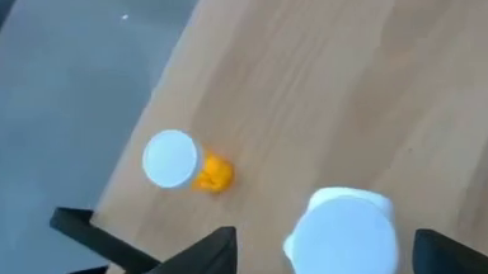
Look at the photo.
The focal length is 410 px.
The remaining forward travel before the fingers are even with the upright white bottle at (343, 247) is 0.033 m.
